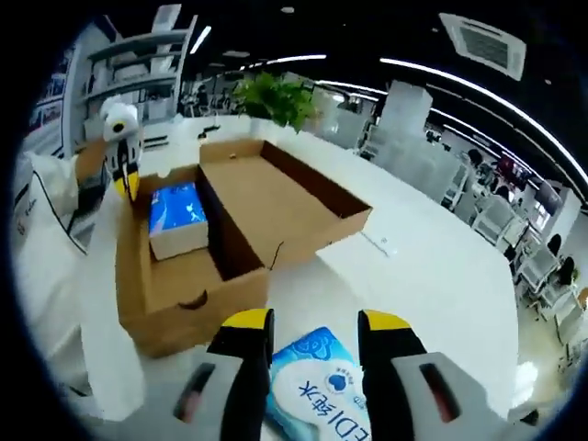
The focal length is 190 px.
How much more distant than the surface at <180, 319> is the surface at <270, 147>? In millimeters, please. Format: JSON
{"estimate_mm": 266}
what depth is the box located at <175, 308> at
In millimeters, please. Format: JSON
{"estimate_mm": 120}
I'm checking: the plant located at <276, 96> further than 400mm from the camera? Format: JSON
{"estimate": true}
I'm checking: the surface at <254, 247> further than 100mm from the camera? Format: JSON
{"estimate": true}
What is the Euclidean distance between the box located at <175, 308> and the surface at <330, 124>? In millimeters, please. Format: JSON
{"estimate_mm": 2159}
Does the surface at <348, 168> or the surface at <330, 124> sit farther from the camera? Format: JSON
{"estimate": "surface at <330, 124>"}
